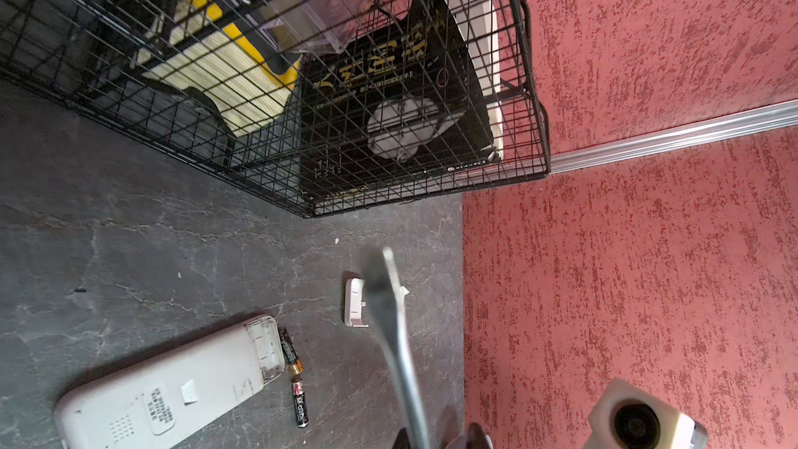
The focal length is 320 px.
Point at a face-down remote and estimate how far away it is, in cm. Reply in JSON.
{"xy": [160, 397], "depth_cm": 19.9}
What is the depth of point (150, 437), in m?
0.193
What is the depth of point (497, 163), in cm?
26.3
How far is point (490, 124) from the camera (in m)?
0.247
